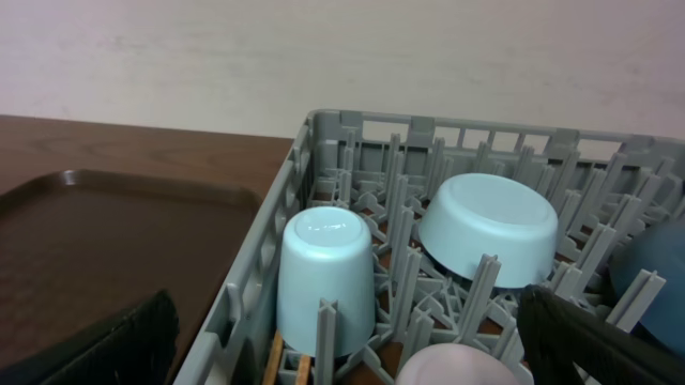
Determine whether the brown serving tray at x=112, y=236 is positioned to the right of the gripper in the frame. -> No.
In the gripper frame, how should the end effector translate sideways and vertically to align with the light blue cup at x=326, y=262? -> The in-plane displacement from the gripper axis to the light blue cup at x=326, y=262 amounts to 8 millimetres left and 54 millimetres down.
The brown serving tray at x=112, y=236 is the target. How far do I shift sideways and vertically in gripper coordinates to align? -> It's 241 millimetres left and 125 millimetres down in the gripper's frame.
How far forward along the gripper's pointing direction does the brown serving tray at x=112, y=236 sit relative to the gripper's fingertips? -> Looks like 238 millimetres.
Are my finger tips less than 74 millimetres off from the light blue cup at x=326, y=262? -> No.
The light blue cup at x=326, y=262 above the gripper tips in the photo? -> Yes.
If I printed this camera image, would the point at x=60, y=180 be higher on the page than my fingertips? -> Yes.
